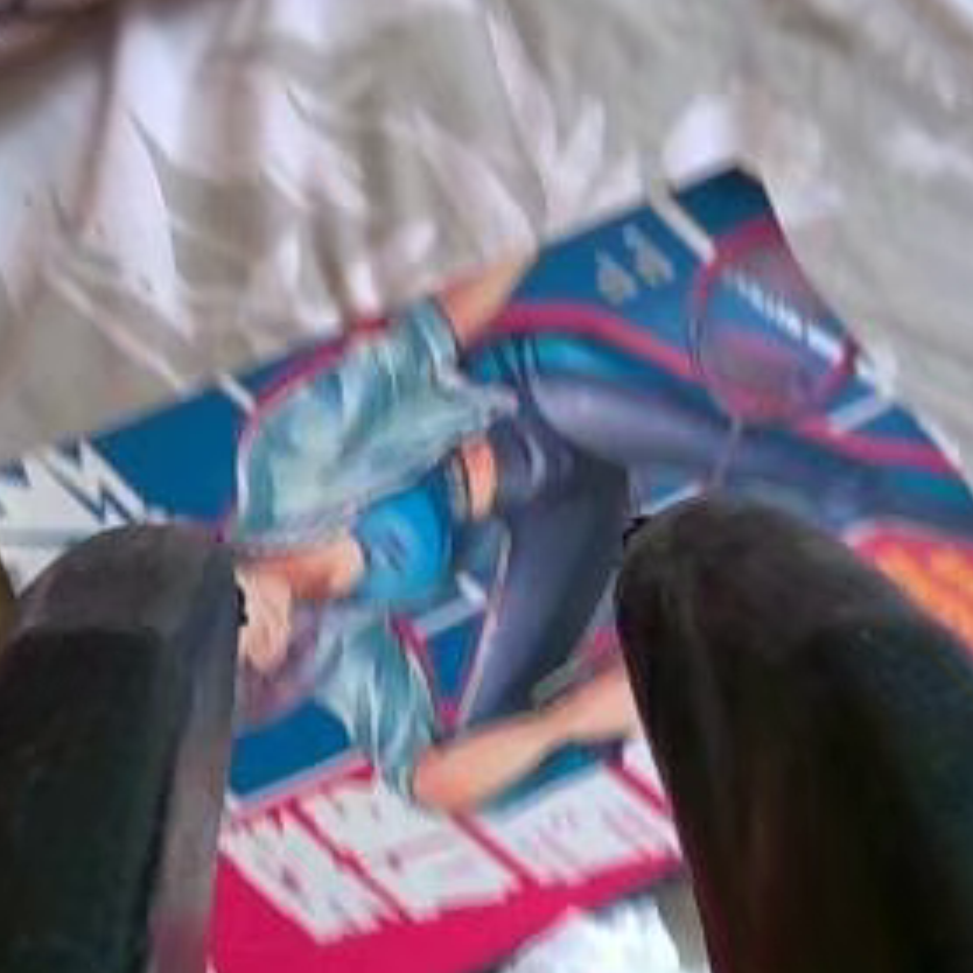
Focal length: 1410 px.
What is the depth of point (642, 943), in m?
0.284
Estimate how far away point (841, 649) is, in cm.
7.2
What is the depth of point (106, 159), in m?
0.391
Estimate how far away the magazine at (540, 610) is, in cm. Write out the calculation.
True span ≈ 14.8 cm
Endpoints: (416, 306), (650, 879)
Span in the image = √((650 − 416)² + (879 − 306)²) = 619 px
Depth = focal length × true span ÷ span in the image = 1410 × 14.8 ÷ 619 = 33.7 cm
